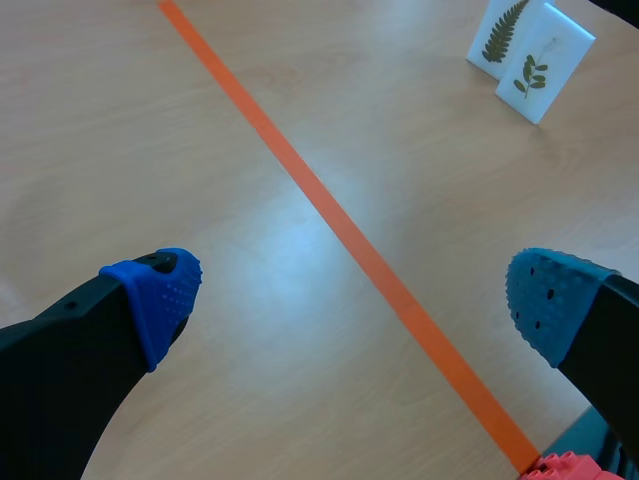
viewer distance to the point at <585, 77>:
18 inches
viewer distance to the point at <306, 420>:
9 inches
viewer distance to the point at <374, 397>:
10 inches
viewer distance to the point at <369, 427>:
9 inches
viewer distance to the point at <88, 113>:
13 inches
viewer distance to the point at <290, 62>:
16 inches
